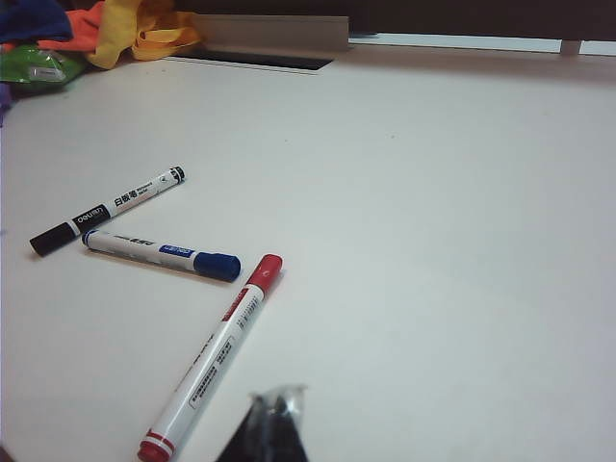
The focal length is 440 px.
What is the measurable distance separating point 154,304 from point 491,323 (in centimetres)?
21.6

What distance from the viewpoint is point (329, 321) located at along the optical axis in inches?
10.61

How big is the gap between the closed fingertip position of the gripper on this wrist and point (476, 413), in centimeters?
15.6

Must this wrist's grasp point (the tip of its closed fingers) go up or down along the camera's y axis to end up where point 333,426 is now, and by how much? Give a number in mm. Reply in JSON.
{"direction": "down", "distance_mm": 59}

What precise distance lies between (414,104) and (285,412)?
409 mm

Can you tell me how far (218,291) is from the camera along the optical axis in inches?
11.93

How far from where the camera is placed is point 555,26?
1.896ft

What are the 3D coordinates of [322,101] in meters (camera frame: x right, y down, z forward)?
(0.012, -0.166, 0.567)

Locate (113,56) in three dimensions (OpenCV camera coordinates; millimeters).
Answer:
(-377, -326, 828)

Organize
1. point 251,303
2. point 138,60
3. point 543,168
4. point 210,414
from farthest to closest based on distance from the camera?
point 138,60
point 543,168
point 251,303
point 210,414

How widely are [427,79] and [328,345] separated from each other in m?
0.446

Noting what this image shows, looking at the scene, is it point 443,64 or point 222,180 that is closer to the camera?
point 222,180

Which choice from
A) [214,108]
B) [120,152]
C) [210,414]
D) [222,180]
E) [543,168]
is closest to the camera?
[210,414]

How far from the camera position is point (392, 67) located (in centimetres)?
63.8

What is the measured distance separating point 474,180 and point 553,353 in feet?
0.585

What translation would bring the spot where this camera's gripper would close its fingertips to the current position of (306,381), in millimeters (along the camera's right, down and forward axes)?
(5, 45, 141)

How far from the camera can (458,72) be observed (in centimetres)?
58.9

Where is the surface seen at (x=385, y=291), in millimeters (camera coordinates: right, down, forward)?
(47, 40, 285)

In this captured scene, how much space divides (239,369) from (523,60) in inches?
22.33

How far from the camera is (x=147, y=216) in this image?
1.298 feet

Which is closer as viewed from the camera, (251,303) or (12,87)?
(251,303)

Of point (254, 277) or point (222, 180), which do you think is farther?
point (222, 180)

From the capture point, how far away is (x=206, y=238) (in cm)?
35.6

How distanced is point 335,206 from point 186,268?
131 millimetres

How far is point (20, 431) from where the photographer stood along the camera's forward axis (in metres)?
0.233

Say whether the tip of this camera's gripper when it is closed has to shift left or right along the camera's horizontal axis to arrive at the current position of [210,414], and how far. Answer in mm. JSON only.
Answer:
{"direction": "left", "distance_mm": 45}

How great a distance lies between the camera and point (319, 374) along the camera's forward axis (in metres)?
0.240
